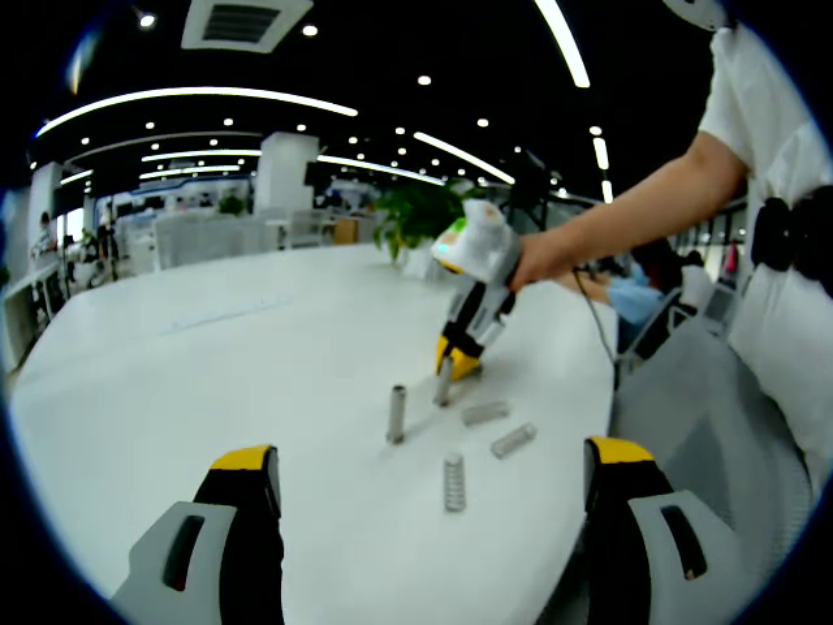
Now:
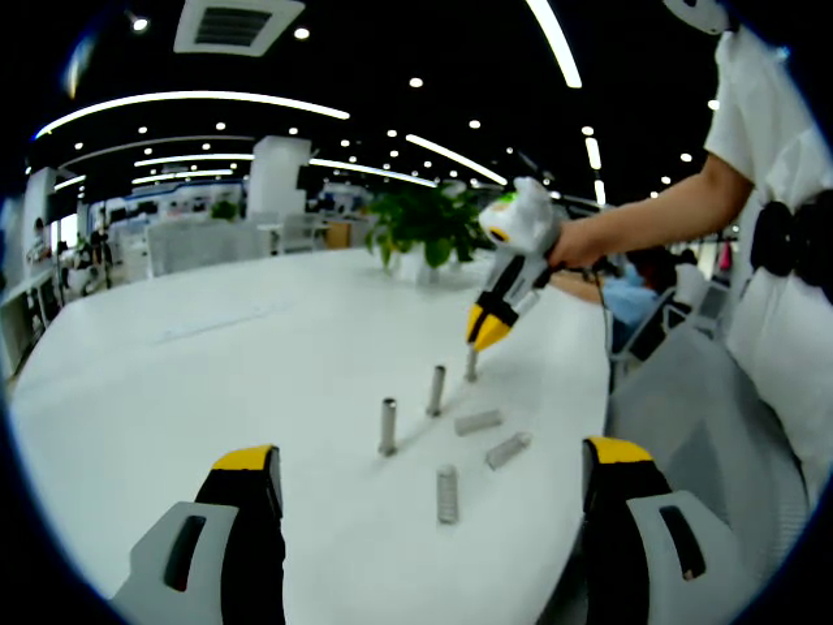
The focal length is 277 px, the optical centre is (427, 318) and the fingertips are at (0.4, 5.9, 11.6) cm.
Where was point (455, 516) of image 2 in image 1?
[462, 504]
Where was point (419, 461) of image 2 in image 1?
[426, 450]
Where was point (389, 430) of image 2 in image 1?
[398, 417]
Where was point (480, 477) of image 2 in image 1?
[487, 466]
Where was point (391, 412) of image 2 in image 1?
[400, 399]
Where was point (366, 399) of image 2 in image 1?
[371, 389]
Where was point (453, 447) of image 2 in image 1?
[460, 436]
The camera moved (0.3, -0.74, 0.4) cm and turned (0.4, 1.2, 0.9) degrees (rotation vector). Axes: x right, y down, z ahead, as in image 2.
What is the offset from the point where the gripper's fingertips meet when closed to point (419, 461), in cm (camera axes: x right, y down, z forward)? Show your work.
Same point in image 1: (426, 450)
Lens distortion: small
Corrected for the turn = (426, 450) rotated by (-0.4, -1.2, -0.9) degrees = (422, 452)
Disparity in y = 452 - 461 = -9 px, too small to triangulate
Depth by eye ~ 22.1 cm
Right of the camera ~ -0.7 cm
Down from the camera ~ 12.7 cm
Offset = (right, down, depth) - fingertips = (-0.7, 12.7, 22.1) - (0.4, 5.9, 11.6) = (-1.1, 6.8, 10.5) cm
Between the fingers? no
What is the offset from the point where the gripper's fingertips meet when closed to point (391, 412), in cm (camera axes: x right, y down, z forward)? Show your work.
Same point in image 1: (400, 399)
Lens distortion: too large to triangulate
Depth by eye ~ 20.6 cm
Right of the camera ~ -2.8 cm
Down from the camera ~ 7.3 cm
Offset = (right, down, depth) - fingertips = (-2.8, 7.3, 20.6) - (0.4, 5.9, 11.6) = (-3.2, 1.4, 9.0) cm
Between the fingers? no
